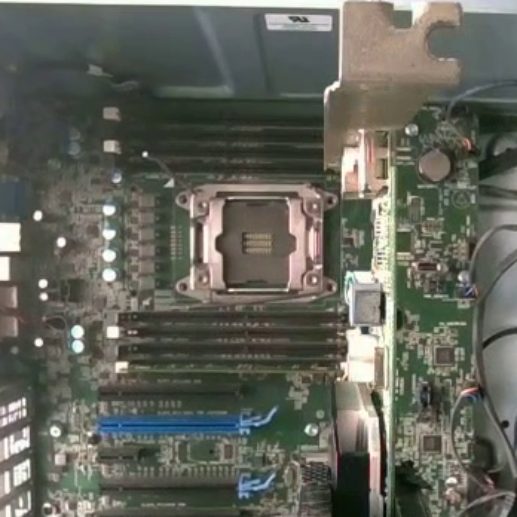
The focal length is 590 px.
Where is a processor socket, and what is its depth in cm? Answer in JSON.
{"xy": [254, 232], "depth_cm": 37.3}
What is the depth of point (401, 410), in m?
0.384
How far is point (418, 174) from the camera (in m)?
0.378
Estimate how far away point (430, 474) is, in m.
0.386
